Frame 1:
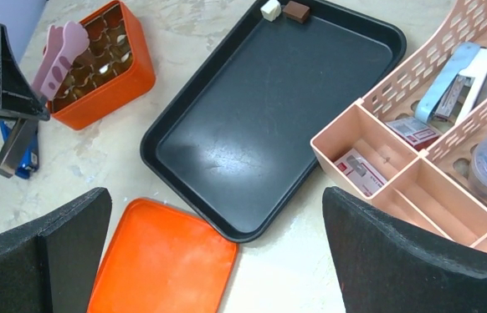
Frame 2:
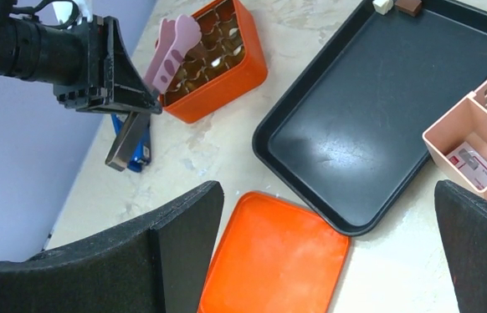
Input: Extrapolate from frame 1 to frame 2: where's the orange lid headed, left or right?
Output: right
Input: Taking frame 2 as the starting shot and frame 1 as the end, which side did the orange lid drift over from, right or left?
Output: right
